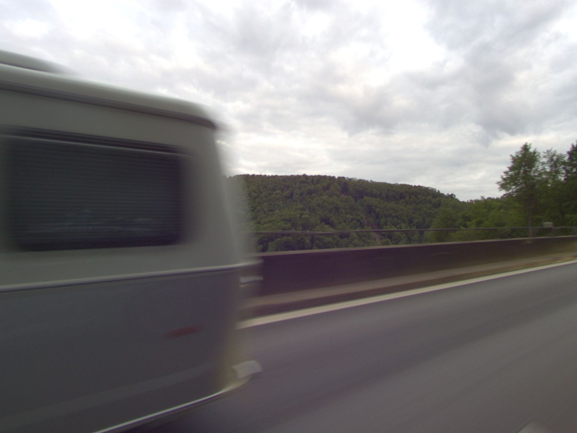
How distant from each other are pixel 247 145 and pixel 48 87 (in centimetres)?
107

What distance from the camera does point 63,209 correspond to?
5.99 feet

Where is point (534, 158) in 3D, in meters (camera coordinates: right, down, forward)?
(47.57, -10.70, 74.33)

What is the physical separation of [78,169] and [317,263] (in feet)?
20.1

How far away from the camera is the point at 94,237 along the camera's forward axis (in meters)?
1.88

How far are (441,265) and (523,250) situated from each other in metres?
5.24

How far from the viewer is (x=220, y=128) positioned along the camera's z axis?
7.78 feet

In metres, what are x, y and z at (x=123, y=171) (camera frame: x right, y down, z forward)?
(-0.83, -0.22, 2.00)

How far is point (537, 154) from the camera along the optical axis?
78.3 meters

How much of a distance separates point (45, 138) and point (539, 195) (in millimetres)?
89572

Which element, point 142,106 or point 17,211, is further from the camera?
point 142,106

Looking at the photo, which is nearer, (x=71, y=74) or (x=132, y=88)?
(x=71, y=74)

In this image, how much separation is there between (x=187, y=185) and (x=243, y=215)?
0.40 m

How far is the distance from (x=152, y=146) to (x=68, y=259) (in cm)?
66

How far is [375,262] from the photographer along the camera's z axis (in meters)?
8.77

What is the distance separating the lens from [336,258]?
26.4ft

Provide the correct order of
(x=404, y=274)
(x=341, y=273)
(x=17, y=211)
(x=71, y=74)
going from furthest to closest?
(x=404, y=274)
(x=341, y=273)
(x=71, y=74)
(x=17, y=211)

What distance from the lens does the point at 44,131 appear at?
1.79 metres

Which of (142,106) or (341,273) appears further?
(341,273)

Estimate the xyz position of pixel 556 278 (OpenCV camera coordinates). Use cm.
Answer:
(655, 147, 940)

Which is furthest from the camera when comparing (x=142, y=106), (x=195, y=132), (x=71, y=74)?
(x=195, y=132)

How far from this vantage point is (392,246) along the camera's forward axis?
920cm

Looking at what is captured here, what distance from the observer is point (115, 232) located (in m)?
1.95
